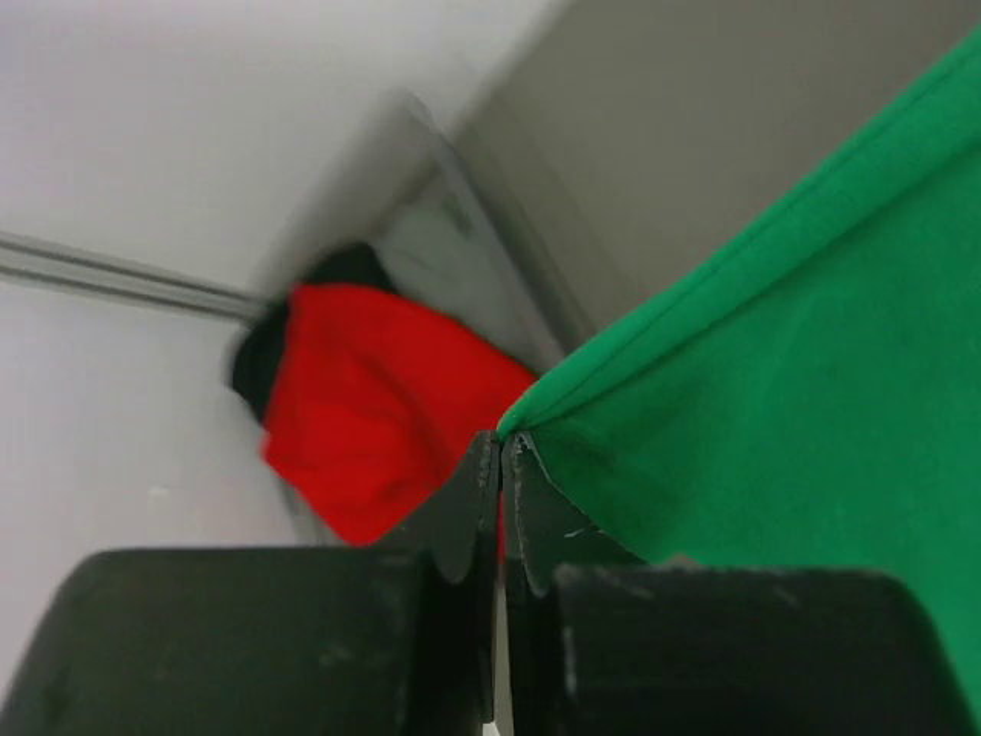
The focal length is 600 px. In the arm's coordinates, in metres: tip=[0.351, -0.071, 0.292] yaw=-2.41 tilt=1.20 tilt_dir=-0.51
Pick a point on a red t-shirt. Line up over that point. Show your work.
Red t-shirt: at (376, 399)
Where the gripper would land: (808, 472)
Error right in the image ≈ -0.266 m
Error up in the image ≈ 0.059 m
Image right, in the arm's axes = (cos(yaw), sin(yaw)) = (cos(-2.41), sin(-2.41)) = (-0.744, -0.668)
Image up, in the arm's axes = (-sin(yaw), cos(yaw)) = (0.668, -0.744)
Move = error right × image right + error up × image up = -0.266 × (-0.744, -0.668) + 0.059 × (0.668, -0.744) = (0.237, 0.134) m
Target = tip + move = (0.351, -0.071) + (0.237, 0.134) = (0.588, 0.063) m
Distance to move = √(0.237² + 0.134²) = 0.272 m
Lined up before moving (within 0.02 m)? 0.272 ≥ 0.02, so no
